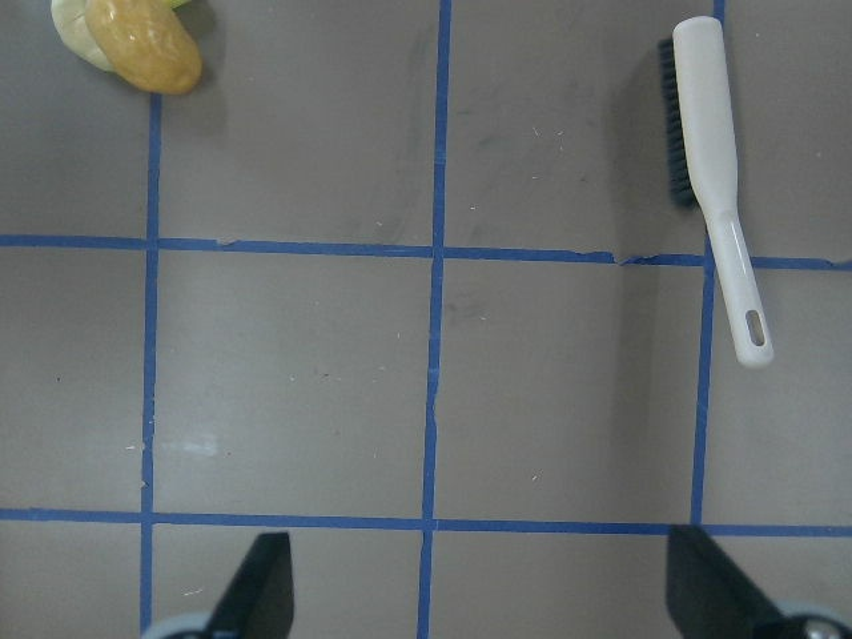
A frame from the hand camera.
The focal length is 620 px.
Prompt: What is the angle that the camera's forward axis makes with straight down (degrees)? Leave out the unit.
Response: 3

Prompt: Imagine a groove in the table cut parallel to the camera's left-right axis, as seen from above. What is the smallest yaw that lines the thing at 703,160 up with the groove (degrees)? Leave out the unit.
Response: 84

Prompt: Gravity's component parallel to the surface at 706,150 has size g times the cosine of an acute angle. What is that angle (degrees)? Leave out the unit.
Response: 67

